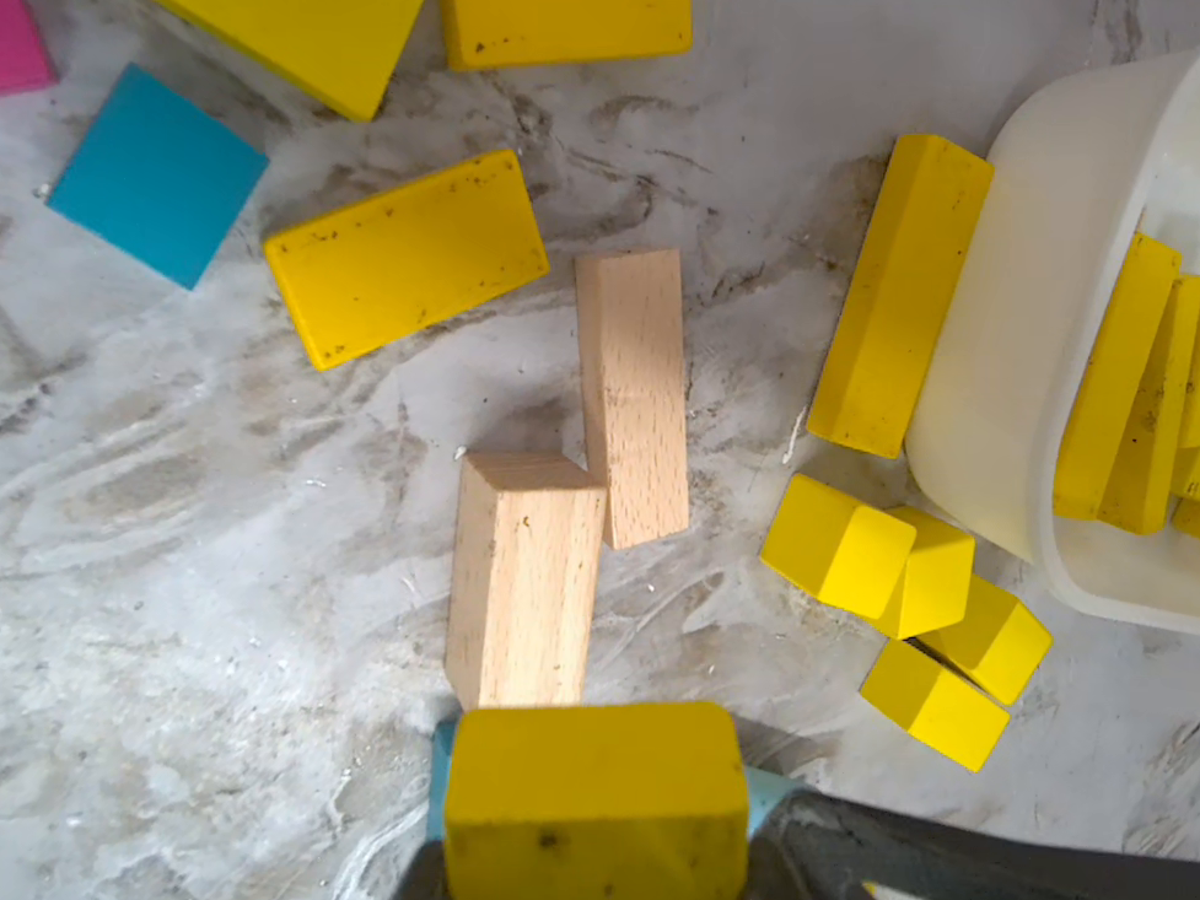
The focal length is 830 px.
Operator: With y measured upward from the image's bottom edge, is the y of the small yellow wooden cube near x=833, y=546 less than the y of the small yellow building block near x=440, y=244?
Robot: yes
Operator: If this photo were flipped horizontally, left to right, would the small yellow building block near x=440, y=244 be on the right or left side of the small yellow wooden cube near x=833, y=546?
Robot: right
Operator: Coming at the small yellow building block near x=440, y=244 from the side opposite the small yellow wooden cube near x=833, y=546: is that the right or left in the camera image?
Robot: left
